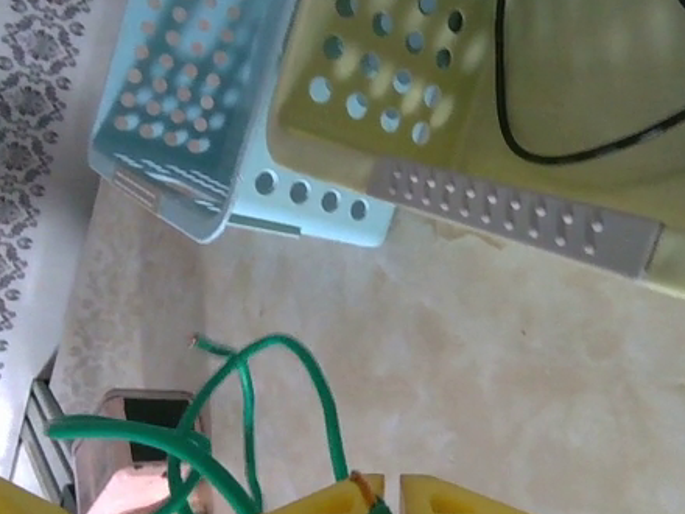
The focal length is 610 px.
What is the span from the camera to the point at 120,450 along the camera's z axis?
1.125 ft

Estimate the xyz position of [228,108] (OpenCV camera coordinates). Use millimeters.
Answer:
(-75, -99, 417)

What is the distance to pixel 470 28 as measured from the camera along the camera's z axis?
9.41 inches

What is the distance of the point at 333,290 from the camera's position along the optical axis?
30.5 centimetres

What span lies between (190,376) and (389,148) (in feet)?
0.811

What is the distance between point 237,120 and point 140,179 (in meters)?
0.127

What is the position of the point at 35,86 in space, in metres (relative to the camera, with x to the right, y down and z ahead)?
(-0.321, -0.178, 0.668)

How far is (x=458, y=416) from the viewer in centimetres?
22.9

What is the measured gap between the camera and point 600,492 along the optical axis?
0.179 meters

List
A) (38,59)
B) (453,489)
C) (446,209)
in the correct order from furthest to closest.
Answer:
(38,59)
(446,209)
(453,489)

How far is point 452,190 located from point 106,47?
2.187ft

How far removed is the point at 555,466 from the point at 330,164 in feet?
0.395

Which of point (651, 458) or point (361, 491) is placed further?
point (651, 458)

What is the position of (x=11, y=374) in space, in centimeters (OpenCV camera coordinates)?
(-37.3, 13.3, 71.1)

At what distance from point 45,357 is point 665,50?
0.724 meters

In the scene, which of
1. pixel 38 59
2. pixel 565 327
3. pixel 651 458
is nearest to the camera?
pixel 651 458

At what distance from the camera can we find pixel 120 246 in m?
0.570

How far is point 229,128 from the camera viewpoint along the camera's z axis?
42.0 centimetres

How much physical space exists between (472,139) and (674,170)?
3.36 inches

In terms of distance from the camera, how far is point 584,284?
196mm

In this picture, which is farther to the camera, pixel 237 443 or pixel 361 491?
pixel 237 443

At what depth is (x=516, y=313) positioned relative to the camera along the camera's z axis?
216 mm

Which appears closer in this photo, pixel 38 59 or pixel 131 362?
pixel 131 362
